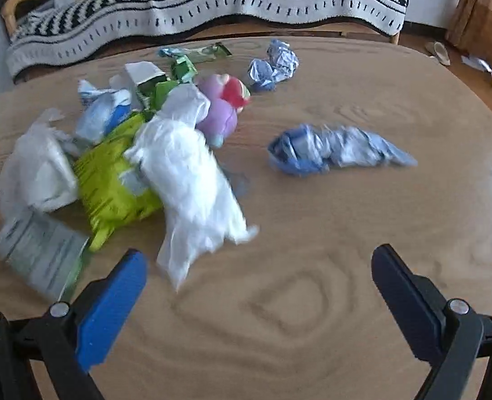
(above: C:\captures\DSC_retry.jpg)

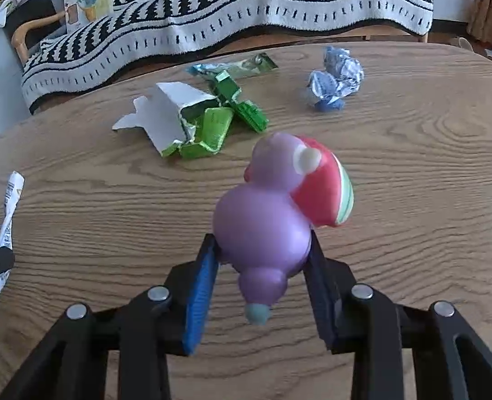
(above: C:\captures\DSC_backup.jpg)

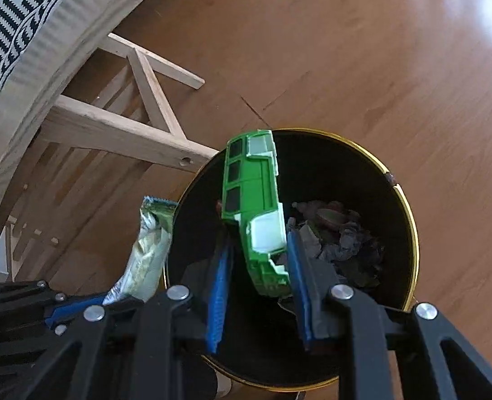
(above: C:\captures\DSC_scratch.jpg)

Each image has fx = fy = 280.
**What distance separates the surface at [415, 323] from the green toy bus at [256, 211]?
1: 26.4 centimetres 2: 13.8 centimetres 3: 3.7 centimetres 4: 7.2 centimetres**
4: 7.2 centimetres

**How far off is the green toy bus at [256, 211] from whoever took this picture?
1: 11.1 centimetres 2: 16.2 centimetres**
1: 11.1 centimetres

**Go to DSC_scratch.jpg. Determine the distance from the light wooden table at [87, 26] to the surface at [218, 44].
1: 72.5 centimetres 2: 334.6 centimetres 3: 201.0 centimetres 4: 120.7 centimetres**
1: 72.5 centimetres

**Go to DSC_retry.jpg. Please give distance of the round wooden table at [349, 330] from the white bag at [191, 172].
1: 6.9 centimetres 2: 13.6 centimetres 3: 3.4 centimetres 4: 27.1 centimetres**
2: 13.6 centimetres

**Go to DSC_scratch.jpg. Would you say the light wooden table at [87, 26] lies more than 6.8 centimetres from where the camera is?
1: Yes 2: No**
1: Yes

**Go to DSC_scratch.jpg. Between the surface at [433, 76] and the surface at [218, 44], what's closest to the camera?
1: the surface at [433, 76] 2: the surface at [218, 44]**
1: the surface at [433, 76]

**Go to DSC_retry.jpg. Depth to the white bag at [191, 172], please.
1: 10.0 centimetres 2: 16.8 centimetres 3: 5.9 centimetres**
2: 16.8 centimetres

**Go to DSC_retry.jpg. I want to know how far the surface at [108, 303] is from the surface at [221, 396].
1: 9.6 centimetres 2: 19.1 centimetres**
1: 9.6 centimetres

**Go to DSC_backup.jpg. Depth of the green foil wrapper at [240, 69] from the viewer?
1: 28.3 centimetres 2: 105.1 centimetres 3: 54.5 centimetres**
1: 28.3 centimetres

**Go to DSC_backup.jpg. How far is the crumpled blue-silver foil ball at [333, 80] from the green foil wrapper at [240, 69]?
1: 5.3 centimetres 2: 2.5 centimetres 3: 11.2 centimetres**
3: 11.2 centimetres

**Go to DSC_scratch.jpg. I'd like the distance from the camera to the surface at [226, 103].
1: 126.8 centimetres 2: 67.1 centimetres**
2: 67.1 centimetres

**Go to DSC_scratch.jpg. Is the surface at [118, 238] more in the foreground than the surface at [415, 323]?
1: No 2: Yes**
1: No

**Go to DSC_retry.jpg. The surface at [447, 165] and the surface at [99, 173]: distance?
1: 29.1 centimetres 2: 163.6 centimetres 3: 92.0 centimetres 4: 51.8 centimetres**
1: 29.1 centimetres

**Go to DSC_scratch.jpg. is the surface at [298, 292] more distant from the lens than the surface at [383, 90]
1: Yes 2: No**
2: No

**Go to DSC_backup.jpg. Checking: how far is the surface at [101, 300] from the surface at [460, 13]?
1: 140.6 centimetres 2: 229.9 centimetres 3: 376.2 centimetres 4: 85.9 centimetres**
2: 229.9 centimetres

